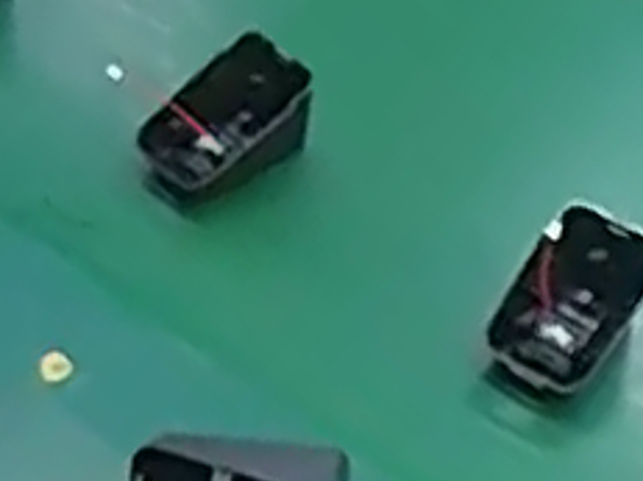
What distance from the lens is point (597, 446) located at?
59.6cm

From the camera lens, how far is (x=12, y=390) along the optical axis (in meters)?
0.58

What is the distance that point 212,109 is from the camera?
669mm

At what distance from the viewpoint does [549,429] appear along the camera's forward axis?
0.60m

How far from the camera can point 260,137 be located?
0.66 meters

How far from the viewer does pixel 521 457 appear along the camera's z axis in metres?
0.59

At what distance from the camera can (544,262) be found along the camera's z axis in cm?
60.2
